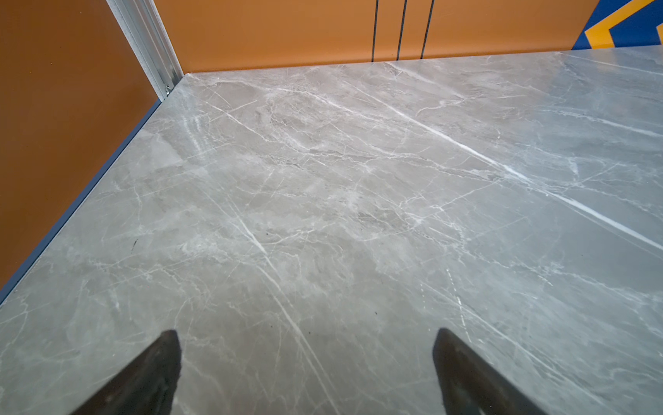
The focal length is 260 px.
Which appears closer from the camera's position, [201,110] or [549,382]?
[549,382]

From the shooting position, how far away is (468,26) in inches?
14.72

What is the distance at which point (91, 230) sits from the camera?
20.6 centimetres

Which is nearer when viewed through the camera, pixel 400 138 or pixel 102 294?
pixel 102 294

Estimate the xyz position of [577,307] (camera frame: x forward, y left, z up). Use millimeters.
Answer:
(166, -140, -53)

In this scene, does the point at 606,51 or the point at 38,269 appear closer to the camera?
the point at 38,269

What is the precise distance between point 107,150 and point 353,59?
37.4 centimetres

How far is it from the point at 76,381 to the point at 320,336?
14.5cm

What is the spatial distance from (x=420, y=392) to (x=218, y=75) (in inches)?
16.23

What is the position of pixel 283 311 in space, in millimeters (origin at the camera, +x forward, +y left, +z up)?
(166, 31, -61)

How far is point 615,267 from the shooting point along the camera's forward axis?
180 mm

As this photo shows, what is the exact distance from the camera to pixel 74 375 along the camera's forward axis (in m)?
0.14

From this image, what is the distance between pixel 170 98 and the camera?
0.33 meters

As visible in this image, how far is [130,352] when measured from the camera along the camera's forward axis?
15.2 cm

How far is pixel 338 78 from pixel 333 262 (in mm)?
253

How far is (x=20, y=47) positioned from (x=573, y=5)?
0.64 meters

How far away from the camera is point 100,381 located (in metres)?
0.14

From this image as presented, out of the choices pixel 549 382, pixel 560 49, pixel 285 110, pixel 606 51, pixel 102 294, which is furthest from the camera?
pixel 560 49

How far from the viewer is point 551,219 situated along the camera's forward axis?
0.20 metres

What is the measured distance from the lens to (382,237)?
0.20 meters

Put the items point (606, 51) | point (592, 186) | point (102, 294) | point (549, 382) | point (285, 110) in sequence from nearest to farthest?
point (549, 382) → point (102, 294) → point (592, 186) → point (285, 110) → point (606, 51)

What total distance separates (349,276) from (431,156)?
13.5cm

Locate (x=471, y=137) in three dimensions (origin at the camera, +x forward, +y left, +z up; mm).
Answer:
(260, -132, 63)
